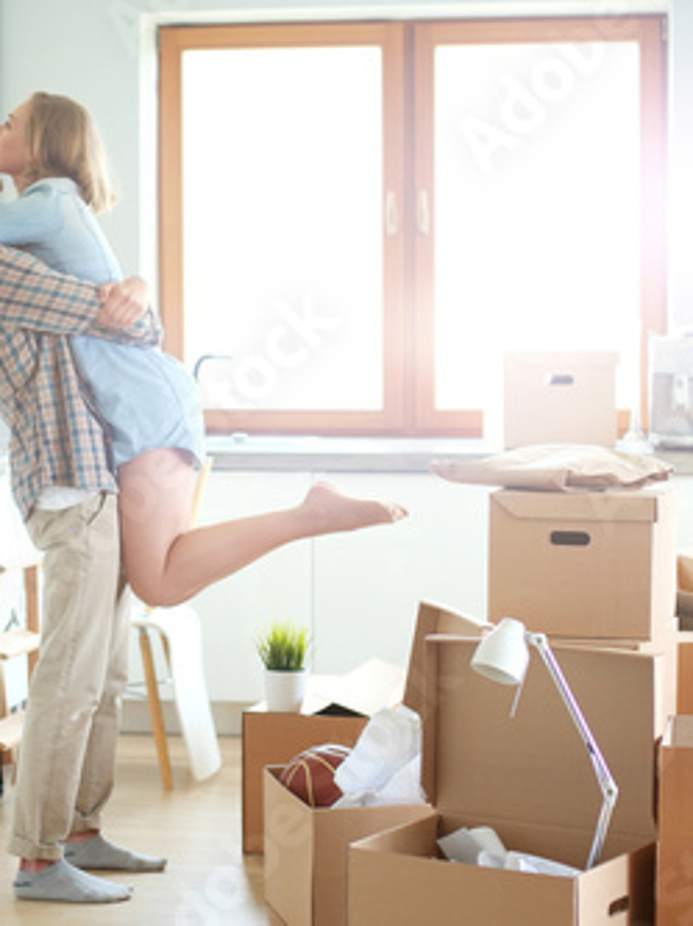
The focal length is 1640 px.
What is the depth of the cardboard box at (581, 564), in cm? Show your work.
Edge pixels: (486, 564), (676, 564)
Real size ≈ 34.0 cm
Size in pixels = 676 - 486 = 190 px
Depth = focal length × real size / size in pixels = 1640 × 34.0 / 190 = 293.5 cm
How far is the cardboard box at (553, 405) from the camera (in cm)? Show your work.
Edge pixels: (500, 400), (616, 400)
Real size ≈ 30.8 cm
Size in pixels = 616 - 500 = 116 px
Depth = focal length × real size / size in pixels = 1640 × 30.8 / 116 = 435.4 cm
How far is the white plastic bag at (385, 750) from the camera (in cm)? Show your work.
Edge pixels: (383, 708), (383, 805)
Real size ≈ 17.5 cm
Size in pixels = 805 - 708 = 97 px
Depth = focal length × real size / size in pixels = 1640 × 17.5 / 97 = 295.9 cm
